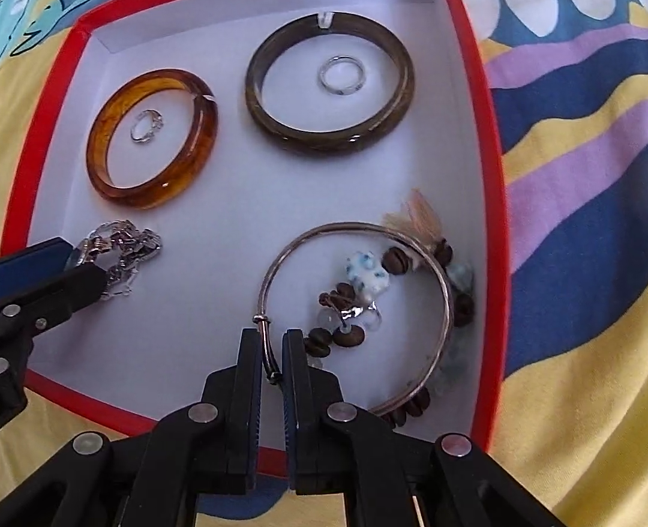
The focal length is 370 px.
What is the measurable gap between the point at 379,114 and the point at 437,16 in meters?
0.07

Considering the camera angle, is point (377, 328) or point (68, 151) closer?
point (377, 328)

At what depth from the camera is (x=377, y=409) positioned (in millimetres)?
117

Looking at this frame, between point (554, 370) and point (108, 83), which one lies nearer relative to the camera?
point (554, 370)

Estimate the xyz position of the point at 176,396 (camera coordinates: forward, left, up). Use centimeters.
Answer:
(13.6, 5.8, -5.5)

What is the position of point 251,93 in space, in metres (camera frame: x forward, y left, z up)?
(0.147, 0.030, 0.074)

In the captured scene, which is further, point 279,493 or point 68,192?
point 68,192

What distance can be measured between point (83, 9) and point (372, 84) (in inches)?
10.17

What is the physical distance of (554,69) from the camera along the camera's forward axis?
0.418ft

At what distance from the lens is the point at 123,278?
147 mm

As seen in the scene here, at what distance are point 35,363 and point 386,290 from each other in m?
0.18

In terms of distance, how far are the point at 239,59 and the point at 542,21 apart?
15.7 cm

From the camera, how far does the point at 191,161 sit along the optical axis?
5.76 inches

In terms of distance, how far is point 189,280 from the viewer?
0.14 metres

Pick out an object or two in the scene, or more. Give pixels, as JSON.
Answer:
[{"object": "silver bangle", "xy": [383, 231]}]

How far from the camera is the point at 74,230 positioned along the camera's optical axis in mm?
159

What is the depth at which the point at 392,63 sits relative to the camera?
14.5 centimetres

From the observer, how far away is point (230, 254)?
14.2 cm
